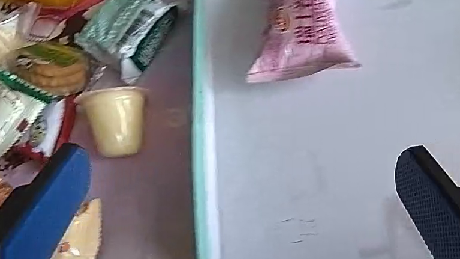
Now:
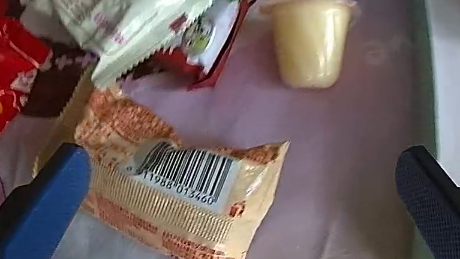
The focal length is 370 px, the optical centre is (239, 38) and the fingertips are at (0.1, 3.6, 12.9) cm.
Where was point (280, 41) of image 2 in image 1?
[91, 126]
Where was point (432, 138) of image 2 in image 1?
[193, 189]
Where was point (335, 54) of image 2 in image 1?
[131, 128]
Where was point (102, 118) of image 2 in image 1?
out of view
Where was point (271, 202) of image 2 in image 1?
[98, 242]
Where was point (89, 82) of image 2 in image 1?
out of view
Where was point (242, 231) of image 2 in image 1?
out of view
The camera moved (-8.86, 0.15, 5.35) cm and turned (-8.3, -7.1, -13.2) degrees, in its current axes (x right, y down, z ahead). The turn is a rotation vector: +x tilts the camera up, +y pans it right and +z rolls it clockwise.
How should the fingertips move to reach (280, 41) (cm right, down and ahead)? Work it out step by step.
In image 1: (91, 126)
Lens distortion: too large to triangulate
Depth by eye ≈ 16.8 cm
Right of the camera = (x - centre x) · depth / focal length = (280 - 239) · 16.8 / 370 = 1.9 cm
Down from the camera = (y - centre y) · depth / focal length = (41 - 38) · 16.8 / 370 = 0.1 cm
Offset = (right, down, depth) - fingertips = (1.9, 0.1, 16.8) - (0.1, 3.6, 12.9) = (1.8, -3.5, 3.9) cm
Between the fingers? no
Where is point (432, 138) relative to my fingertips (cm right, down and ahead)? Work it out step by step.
In image 1: (193, 189)
Lens distortion: too large to triangulate
Depth by eye ≈ 13.0 cm
Right of the camera ≈ 7.7 cm
Down from the camera ≈ 4.0 cm
Offset = (right, down, depth) - fingertips = (7.7, 4.0, 13.0) - (0.1, 3.6, 12.9) = (7.6, 0.4, 0.1) cm
Between the fingers? no
